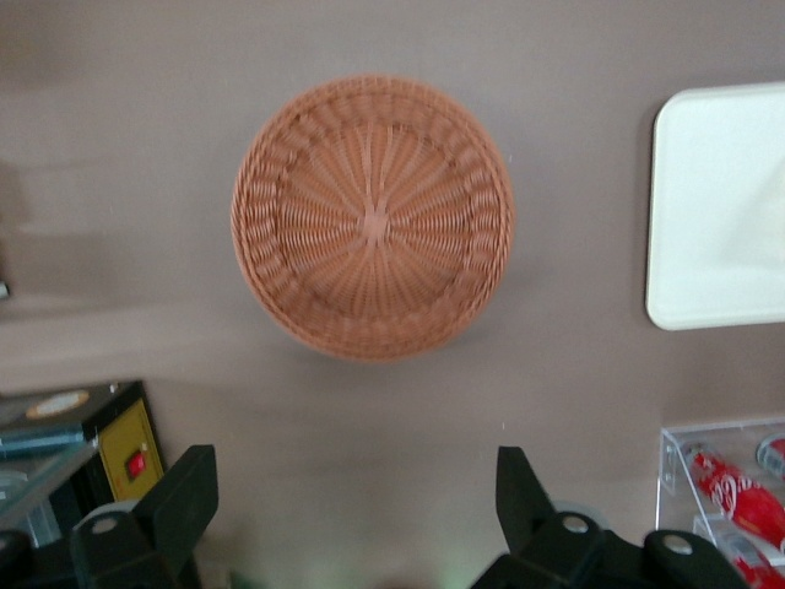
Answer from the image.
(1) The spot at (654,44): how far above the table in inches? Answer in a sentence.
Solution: Its height is 0 inches.
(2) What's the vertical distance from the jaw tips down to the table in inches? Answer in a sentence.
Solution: I'd estimate 16 inches.
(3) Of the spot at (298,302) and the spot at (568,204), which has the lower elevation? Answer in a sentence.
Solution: It's the spot at (568,204).
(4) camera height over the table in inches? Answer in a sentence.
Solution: The camera is at 22 inches.
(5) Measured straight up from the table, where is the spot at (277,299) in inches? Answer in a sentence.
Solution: Its height is 2 inches.
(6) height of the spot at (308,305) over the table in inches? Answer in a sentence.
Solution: Its height is 1 inch.
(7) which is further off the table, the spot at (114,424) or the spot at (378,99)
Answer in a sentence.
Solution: The spot at (114,424) is higher.
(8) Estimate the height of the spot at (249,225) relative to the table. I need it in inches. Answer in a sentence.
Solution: Its height is 2 inches.
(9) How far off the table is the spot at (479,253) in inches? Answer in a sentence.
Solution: It's 1 inch up.
